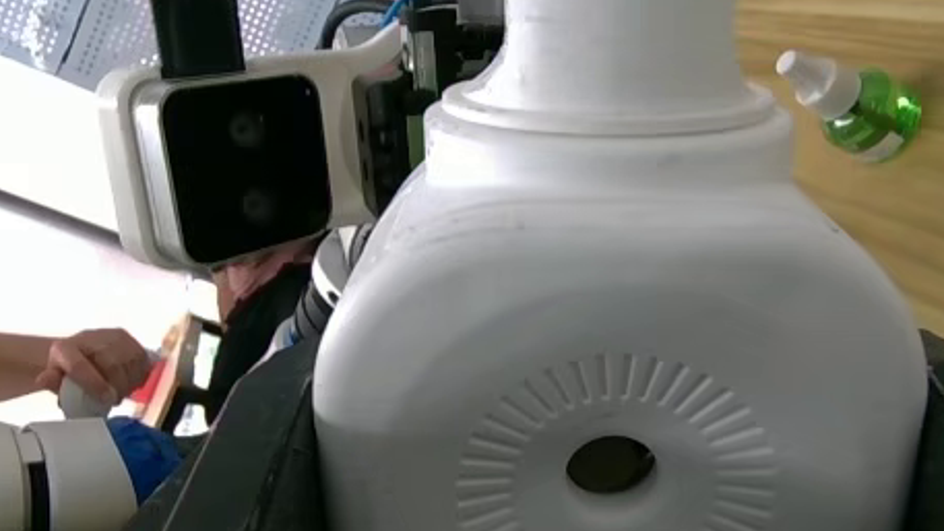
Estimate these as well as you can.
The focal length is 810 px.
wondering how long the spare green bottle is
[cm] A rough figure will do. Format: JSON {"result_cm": 8}
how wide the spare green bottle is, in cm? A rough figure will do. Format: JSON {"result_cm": 4}
